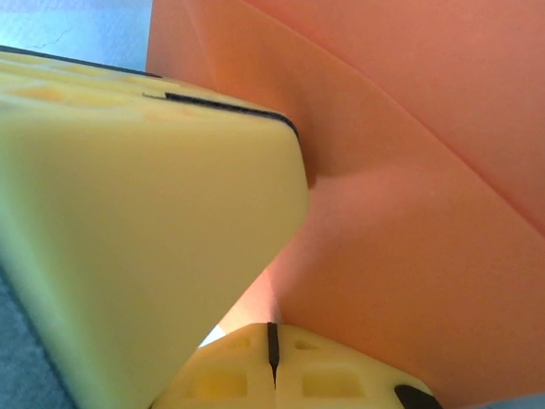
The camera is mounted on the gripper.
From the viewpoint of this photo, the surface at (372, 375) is 6.6 cm away.
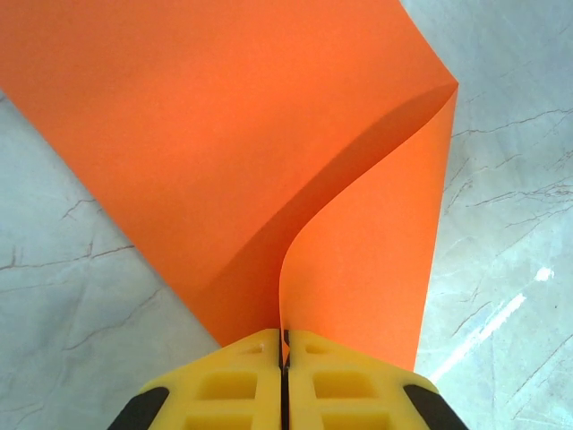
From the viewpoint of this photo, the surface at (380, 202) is 10.0 cm away.
